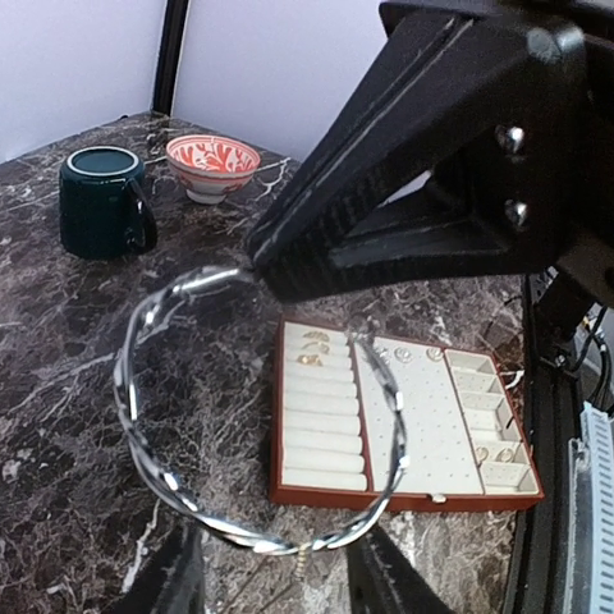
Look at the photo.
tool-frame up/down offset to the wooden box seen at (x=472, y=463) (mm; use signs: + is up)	-134
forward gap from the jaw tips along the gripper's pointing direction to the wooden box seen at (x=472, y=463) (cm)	15
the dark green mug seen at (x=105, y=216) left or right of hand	left
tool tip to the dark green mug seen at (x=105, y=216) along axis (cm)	31
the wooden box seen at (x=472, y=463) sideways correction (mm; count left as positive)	-149
